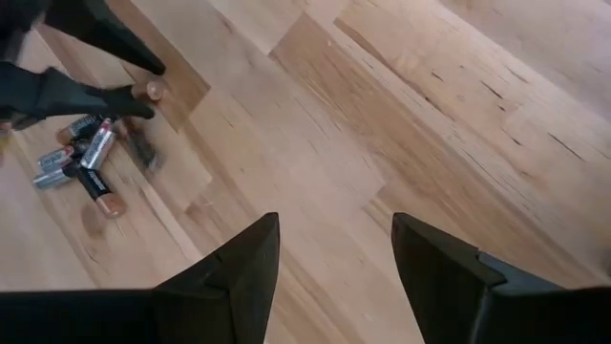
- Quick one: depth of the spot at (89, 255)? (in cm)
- Around 25.4 centimetres.
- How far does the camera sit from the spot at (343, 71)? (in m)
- Around 0.197 metres.
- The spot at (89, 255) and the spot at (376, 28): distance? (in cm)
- Around 28.1 centimetres.
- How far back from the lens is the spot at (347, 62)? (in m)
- Around 0.196 metres.
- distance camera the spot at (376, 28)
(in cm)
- Around 19.2 centimetres.
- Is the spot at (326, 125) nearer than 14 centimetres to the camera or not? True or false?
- False.
